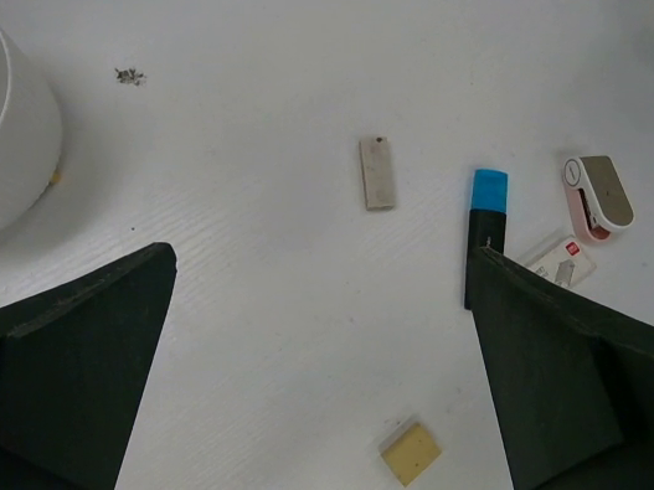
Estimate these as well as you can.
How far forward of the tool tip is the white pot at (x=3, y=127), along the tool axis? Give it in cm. 10.7 cm
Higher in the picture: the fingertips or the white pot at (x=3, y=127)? the white pot at (x=3, y=127)
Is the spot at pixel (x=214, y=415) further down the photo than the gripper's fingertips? yes
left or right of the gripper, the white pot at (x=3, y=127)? left
